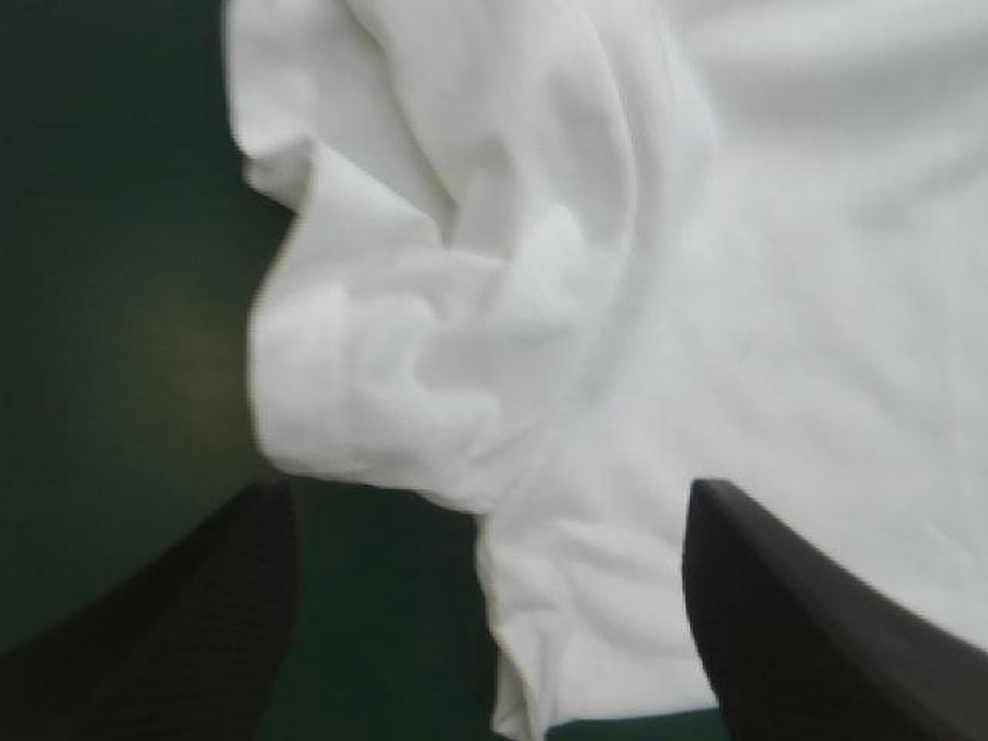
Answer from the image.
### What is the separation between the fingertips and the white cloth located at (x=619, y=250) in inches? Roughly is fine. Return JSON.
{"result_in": 5}

